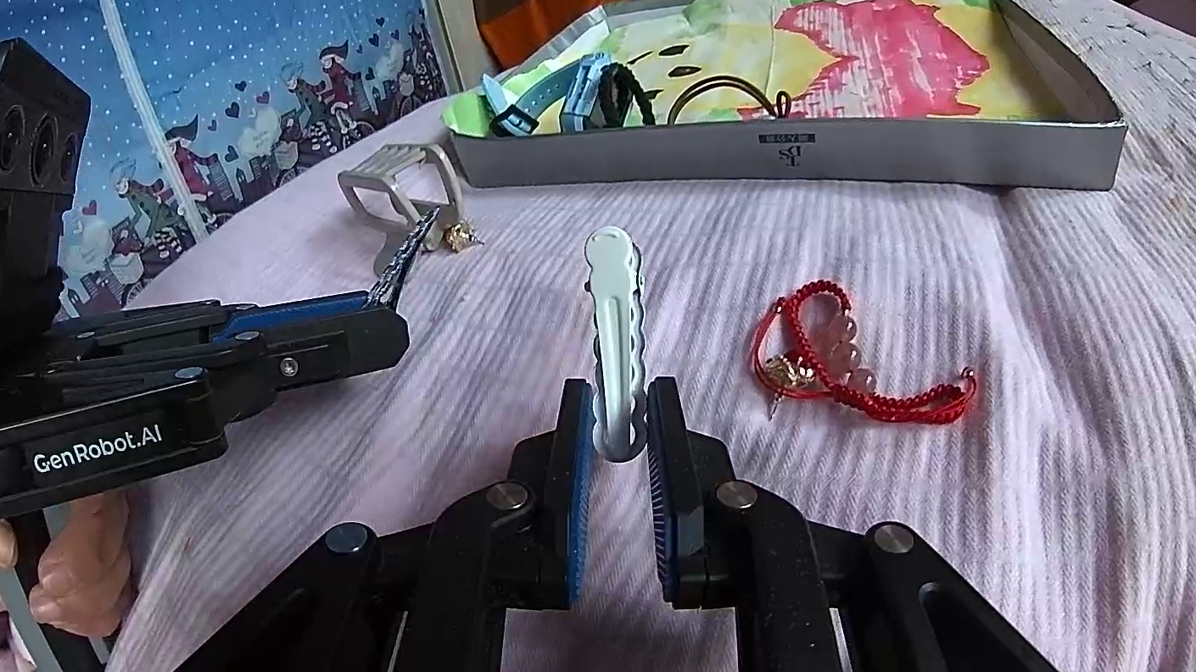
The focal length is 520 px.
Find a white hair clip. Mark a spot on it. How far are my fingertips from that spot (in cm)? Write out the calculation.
Where the fingertips would meet: at (613, 406), depth ≈ 12.9 cm
White hair clip: at (616, 343), depth ≈ 12.2 cm
Ahead = object depth - fingertip depth = 12.2 - 12.9 = -0.7 cm
Right of the fingertips ≈ 0.0 cm
Down from the fingertips ≈ -1.7 cm
Total distance = √(ahead² + right² + down²) = √((-0.7)² + 0.0² + (-1.7)²) = 1.8 cm
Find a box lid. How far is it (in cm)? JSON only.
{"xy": [776, 166], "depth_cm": 21.0}
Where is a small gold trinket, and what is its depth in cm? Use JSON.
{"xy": [460, 235], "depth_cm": 22.3}
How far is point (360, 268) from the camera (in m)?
0.23
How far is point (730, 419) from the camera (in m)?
0.13
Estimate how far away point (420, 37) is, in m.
1.13
